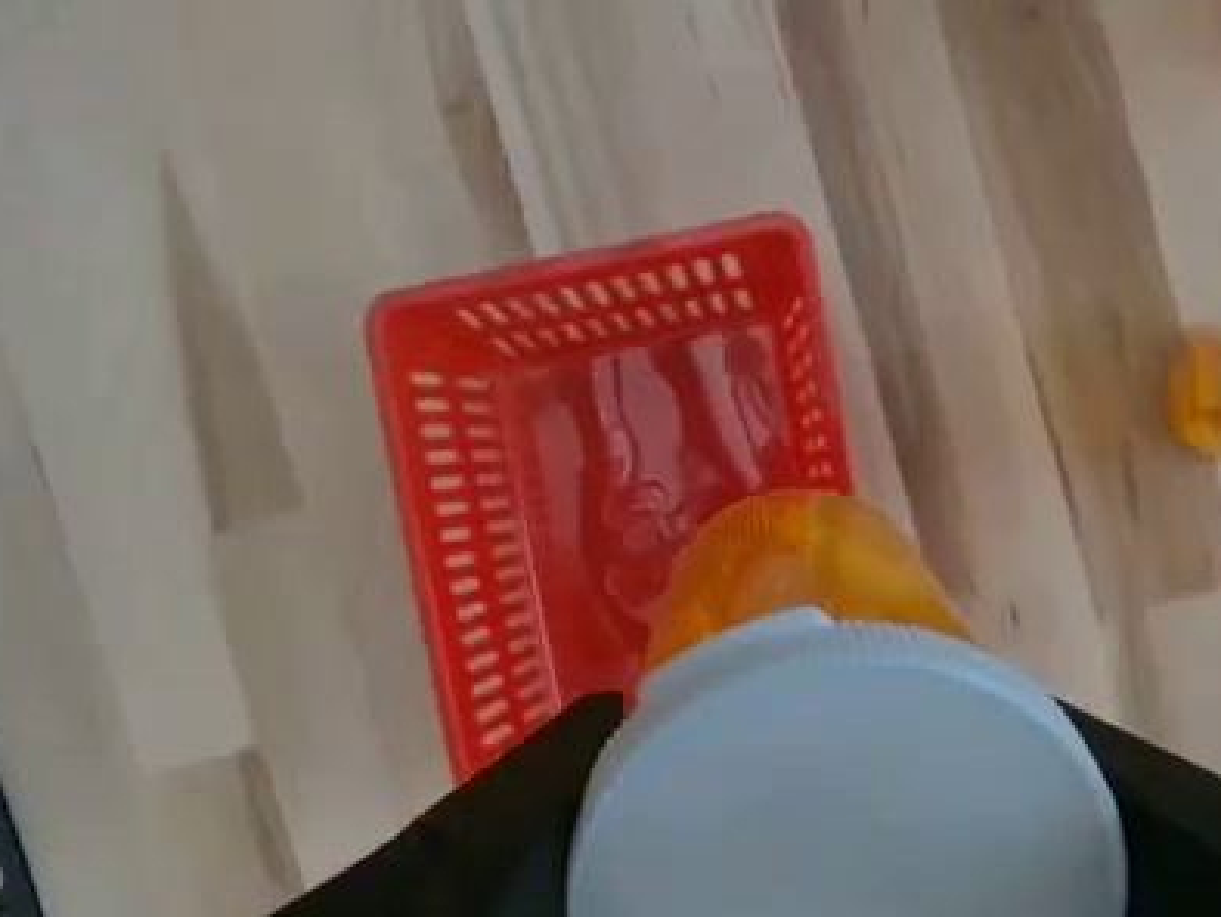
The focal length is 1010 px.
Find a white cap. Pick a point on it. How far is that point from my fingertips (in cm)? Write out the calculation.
Where the fingertips would meet: at (839, 730), depth ~ 10.9 cm
White cap: at (850, 868), depth ~ 7.9 cm
Ahead = object depth - fingertip depth = 7.9 - 10.9 = -3.0 cm
Right of the fingertips ~ -0.2 cm
Down from the fingertips ~ 0.6 cm
Distance = sqrt(ahead**2 + right**2 + down**2) = sqrt((-3.0)**2 + (-0.2)**2 + 0.6**2) = 3.1 cm
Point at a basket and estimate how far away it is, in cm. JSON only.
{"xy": [608, 388], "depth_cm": 30.1}
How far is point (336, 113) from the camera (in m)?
0.303
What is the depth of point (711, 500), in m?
0.301
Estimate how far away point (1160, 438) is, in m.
0.289
